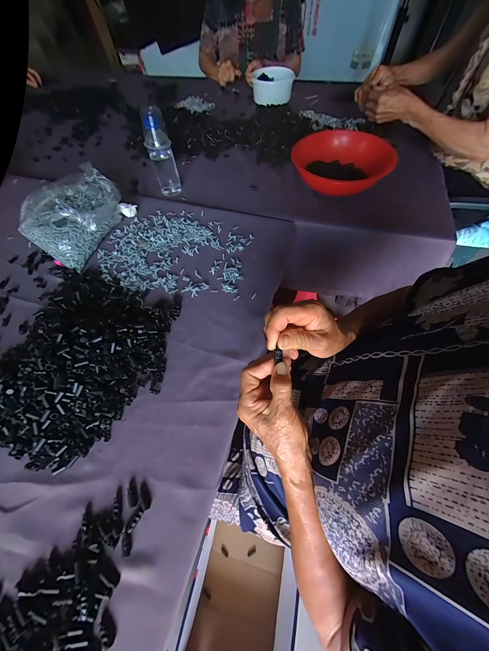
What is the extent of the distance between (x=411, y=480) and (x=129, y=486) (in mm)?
340

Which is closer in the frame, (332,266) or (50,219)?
(50,219)

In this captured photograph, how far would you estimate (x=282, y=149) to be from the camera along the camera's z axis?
715 mm

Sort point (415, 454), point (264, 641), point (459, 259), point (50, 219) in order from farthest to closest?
point (459, 259), point (264, 641), point (50, 219), point (415, 454)

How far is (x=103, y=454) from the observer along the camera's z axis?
13.85 inches

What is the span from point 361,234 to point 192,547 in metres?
0.67

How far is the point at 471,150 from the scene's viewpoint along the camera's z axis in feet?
1.84

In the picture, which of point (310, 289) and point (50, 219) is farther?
point (310, 289)

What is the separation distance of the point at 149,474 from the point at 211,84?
4.674 ft

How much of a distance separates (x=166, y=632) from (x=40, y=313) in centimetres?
52.2

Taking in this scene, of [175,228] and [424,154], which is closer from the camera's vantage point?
[175,228]

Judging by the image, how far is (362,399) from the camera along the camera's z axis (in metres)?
0.25

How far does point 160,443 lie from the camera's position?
35.4 centimetres

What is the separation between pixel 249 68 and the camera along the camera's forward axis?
0.97 meters

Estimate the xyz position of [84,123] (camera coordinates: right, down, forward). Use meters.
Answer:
(-0.603, -0.764, 0.879)

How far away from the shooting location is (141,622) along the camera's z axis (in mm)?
273

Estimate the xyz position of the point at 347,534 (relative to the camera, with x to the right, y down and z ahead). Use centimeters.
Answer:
(8.8, 17.7, 20.2)

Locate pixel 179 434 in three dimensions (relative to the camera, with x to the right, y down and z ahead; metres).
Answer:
(-0.098, 0.164, 0.358)

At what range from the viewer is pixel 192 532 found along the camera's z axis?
1.001 ft

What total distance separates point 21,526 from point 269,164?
94.3 cm

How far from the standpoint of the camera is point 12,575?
0.29 m

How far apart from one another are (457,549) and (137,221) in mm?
720

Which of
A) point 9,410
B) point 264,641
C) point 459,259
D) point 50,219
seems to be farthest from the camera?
point 459,259
